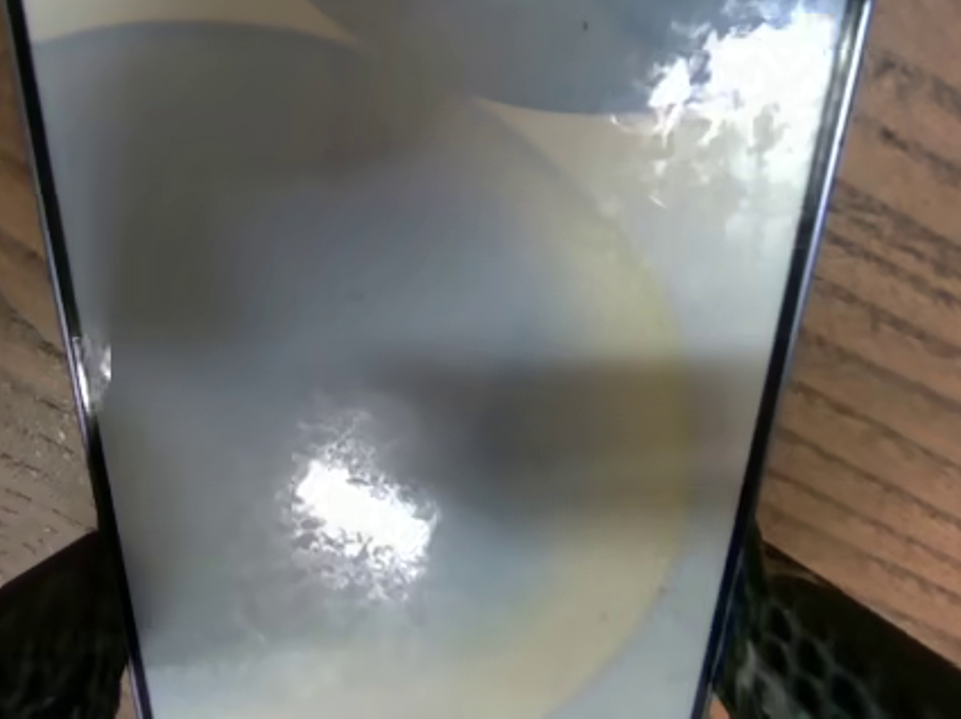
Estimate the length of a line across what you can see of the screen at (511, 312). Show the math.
True size ≈ 7.6 cm
Edge pixels: (59, 312), (801, 312)
Size in pixels = 801 - 59 = 742 px
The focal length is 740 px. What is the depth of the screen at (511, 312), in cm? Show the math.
Distance = focal length * true size / size in pixels = 740 * 7.6 / 742 = 7.6 cm
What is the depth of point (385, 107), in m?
0.066
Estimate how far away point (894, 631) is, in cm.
6.9
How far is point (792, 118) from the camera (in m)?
0.066
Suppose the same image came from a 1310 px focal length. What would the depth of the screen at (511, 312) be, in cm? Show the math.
Distance = focal length * true size / size in pixels = 1310 * 7.6 / 742 = 13.4 cm
